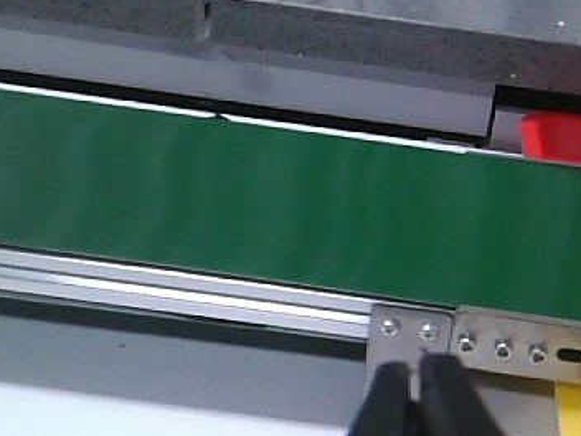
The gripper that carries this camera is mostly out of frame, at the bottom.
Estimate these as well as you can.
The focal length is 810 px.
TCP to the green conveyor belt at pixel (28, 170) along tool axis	26.6 centimetres
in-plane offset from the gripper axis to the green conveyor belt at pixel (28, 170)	Left by 18.4 centimetres / down by 5.1 centimetres
